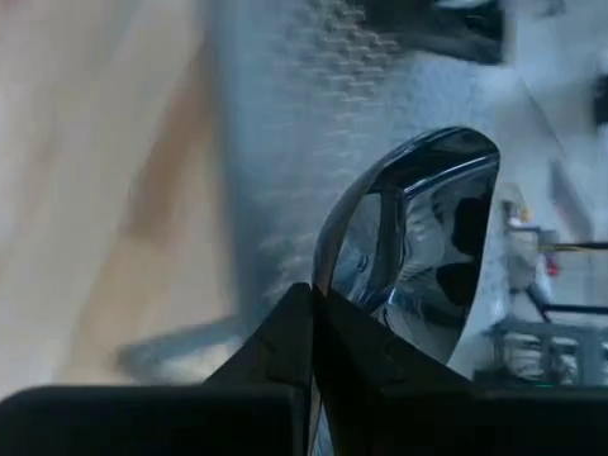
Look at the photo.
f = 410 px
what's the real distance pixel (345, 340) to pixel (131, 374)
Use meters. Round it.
The actual distance between pixel (345, 340) and pixel (131, 374) is close to 0.20 meters.

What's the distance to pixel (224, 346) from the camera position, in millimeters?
Pixel (224, 346) appears at a camera distance of 278 millimeters.

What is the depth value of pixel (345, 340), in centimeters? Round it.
The range from the camera to pixel (345, 340) is 7 centimeters.

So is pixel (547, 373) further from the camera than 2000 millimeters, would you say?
yep

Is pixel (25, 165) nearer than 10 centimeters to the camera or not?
nope

